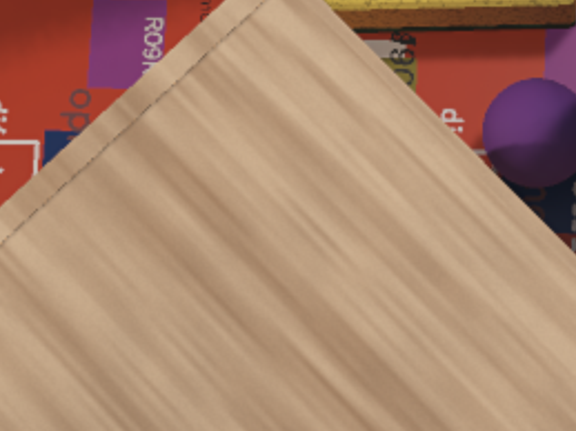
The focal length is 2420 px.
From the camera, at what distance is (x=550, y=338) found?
2.213 feet

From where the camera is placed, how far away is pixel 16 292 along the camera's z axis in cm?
69.9

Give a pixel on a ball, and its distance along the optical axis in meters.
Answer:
[537, 132], 0.917 meters

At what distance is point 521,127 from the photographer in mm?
918

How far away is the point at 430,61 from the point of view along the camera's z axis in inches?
38.28
